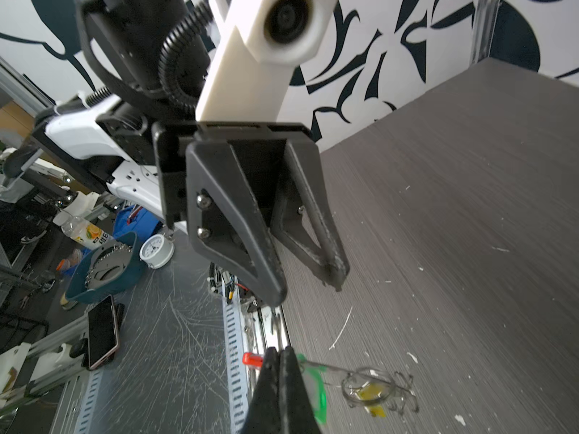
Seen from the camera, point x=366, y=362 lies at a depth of 0.38 metres.
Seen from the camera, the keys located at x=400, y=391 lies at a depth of 0.34 metres.
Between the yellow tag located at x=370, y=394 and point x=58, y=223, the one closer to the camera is the yellow tag located at x=370, y=394.
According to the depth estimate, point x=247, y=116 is 0.15 metres from the camera.
